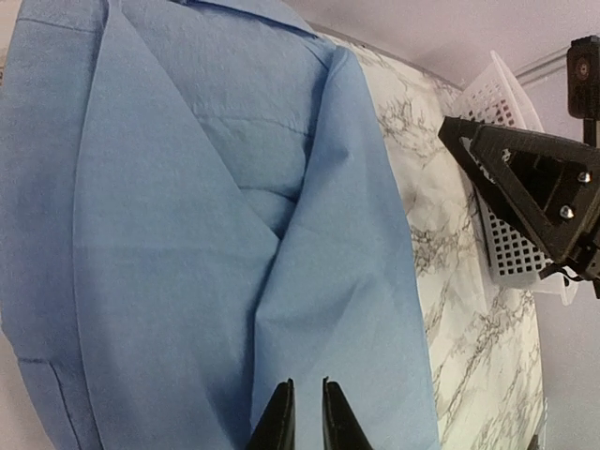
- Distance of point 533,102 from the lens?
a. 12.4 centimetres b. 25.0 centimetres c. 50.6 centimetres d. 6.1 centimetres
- c.
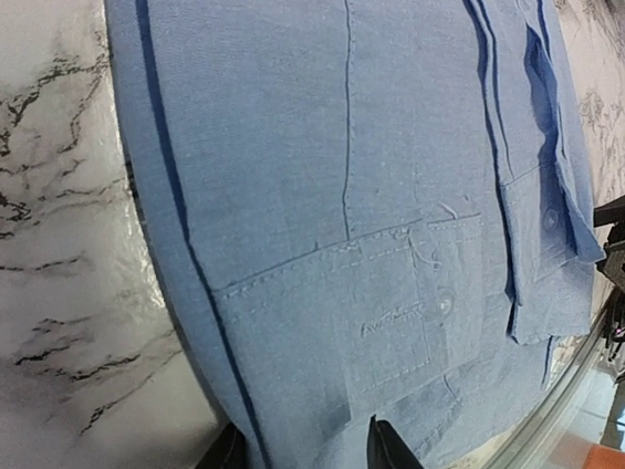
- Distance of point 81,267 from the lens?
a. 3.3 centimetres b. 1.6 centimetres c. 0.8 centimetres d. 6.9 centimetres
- d.
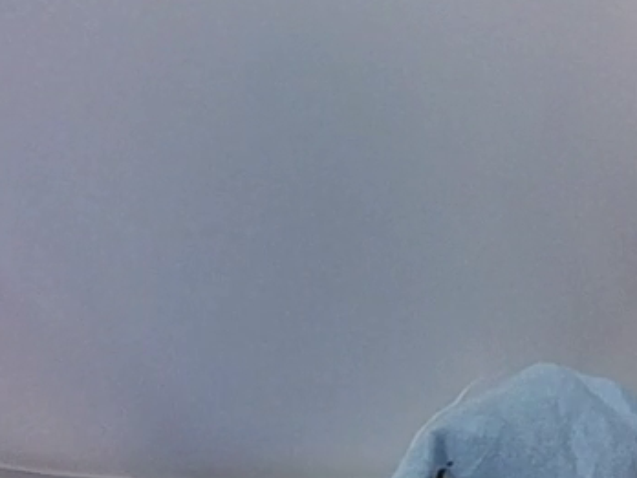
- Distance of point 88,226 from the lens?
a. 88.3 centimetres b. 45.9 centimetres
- b.
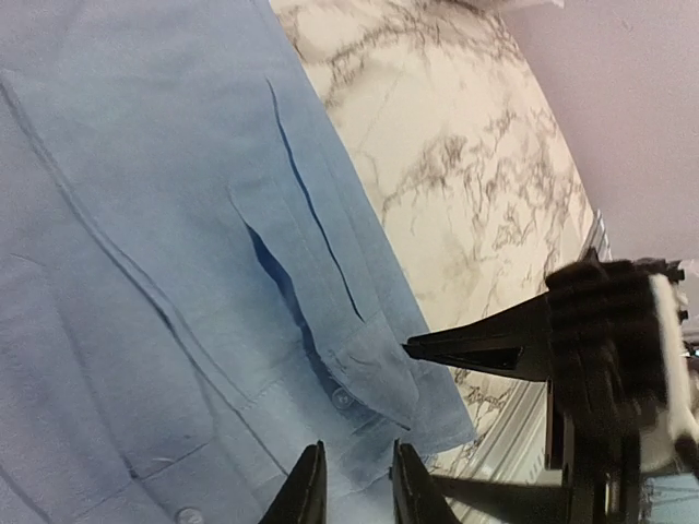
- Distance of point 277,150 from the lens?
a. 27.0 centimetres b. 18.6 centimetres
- b.
